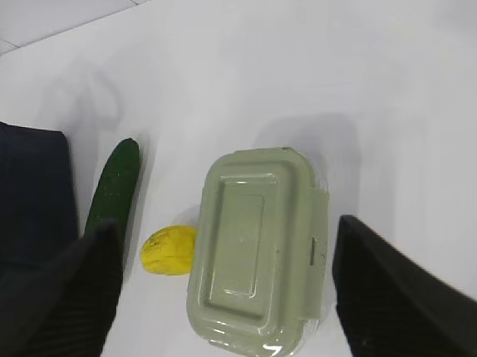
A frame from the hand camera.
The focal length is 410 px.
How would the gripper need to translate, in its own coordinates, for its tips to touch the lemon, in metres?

0.049 to the left, 0.159 down and 0.202 forward

